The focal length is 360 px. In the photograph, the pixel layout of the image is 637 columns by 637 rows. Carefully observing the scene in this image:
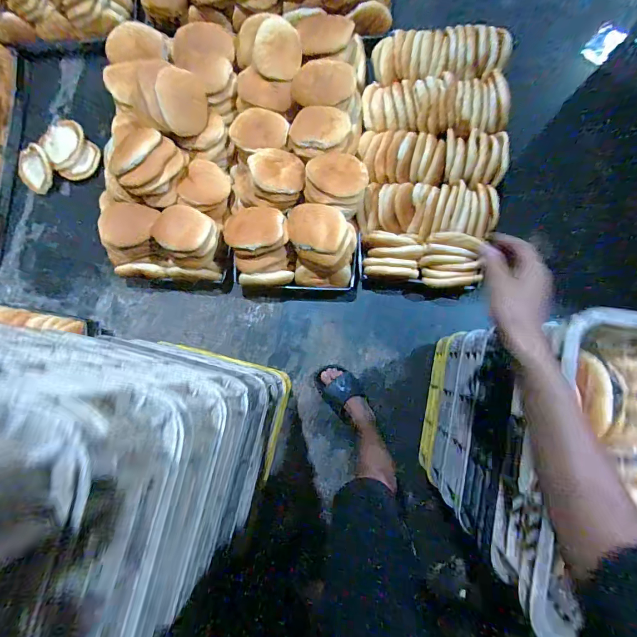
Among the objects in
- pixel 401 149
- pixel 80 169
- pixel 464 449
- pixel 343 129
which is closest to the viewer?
pixel 464 449

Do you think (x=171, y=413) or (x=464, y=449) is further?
(x=464, y=449)

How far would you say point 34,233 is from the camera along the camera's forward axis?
4.083 feet

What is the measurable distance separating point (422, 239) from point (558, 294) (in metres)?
0.375

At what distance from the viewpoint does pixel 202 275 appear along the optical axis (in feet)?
3.724

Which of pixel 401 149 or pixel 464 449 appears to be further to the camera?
pixel 401 149

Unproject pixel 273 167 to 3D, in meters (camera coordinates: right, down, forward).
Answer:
(-0.122, -0.406, 0.978)

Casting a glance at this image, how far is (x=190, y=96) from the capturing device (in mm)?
968

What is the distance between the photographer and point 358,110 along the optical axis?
105.5 centimetres

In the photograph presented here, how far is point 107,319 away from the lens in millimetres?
1222

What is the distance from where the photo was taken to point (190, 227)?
991 mm

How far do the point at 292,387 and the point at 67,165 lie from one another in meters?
1.055

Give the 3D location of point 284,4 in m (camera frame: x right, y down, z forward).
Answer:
(-0.104, -0.970, 1.124)

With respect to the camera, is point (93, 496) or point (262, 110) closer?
point (93, 496)

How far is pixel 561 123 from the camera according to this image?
1.157 metres

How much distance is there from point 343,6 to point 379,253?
2.544ft

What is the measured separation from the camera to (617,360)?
525 millimetres

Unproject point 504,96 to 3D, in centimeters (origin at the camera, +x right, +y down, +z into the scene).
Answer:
(54.7, -65.0, 106.7)

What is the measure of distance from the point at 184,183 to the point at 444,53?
0.875m

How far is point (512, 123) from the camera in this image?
4.254 feet

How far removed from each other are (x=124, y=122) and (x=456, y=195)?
955 mm

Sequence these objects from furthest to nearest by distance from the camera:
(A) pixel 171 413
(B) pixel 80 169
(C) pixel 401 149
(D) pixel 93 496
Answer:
1. (B) pixel 80 169
2. (C) pixel 401 149
3. (A) pixel 171 413
4. (D) pixel 93 496

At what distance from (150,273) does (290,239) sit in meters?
0.448
